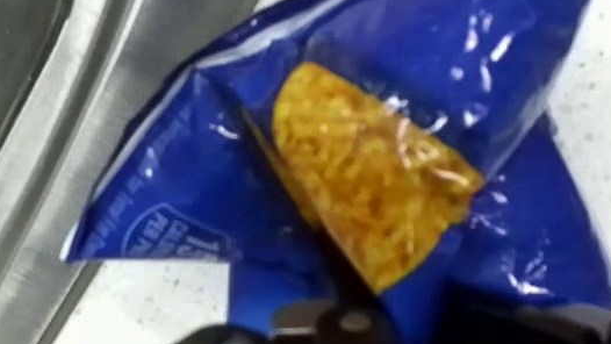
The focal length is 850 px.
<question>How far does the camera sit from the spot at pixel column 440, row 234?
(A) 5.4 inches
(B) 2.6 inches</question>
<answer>A</answer>
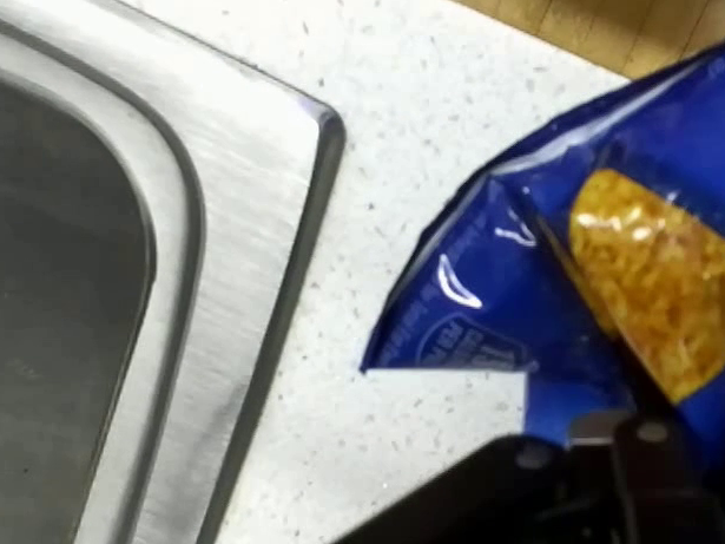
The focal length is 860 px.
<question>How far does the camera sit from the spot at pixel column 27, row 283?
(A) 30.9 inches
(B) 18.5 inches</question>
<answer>B</answer>
